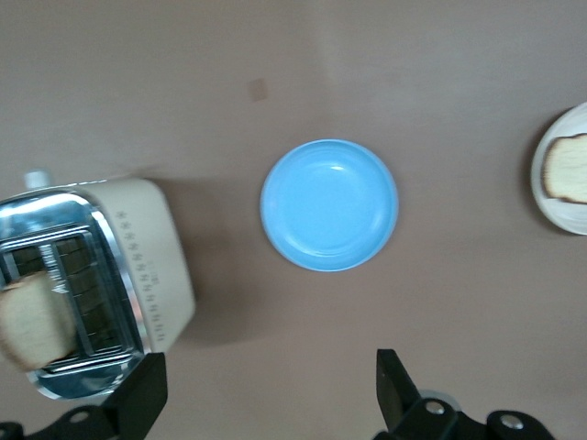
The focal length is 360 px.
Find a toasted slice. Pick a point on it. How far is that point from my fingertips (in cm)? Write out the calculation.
Where the fingertips would meet: pixel (274, 358), depth ≈ 16.4 cm
Toasted slice: pixel (38, 323), depth ≈ 38.6 cm
Forward = object depth − fingertip depth = 38.6 − 16.4 = 22.2 cm
Right of the fingertips ≈ -27.3 cm
Down from the fingertips ≈ 4.7 cm
Total distance = √(forward² + right² + down²) = √(22.2² + (-27.3)² + 4.7²) = 35.5 cm
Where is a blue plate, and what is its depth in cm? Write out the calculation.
Pixel: (328, 196)
Opposite edges: (260, 205), (397, 205)
Apparent size = 397 − 260 = 137 px
Real size ≈ 20.3 cm
Depth = focal length × real size / apparent size = 360 × 20.3 / 137 = 53.3 cm
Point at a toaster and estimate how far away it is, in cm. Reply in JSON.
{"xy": [103, 236], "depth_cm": 38.1}
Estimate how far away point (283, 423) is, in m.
0.625
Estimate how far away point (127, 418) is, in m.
0.116
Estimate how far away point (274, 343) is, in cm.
59.5
